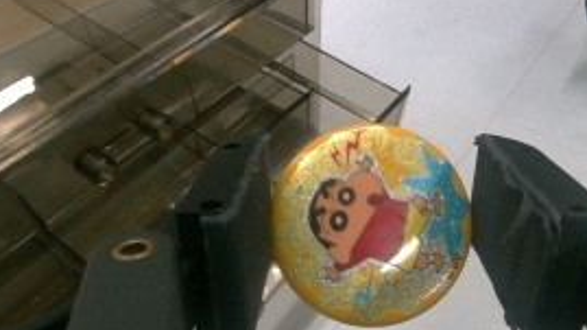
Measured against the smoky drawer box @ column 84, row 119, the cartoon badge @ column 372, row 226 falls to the right in the image.
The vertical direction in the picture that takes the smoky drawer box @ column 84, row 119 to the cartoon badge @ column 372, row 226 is down.
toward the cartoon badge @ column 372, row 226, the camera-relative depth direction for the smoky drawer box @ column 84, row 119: closer
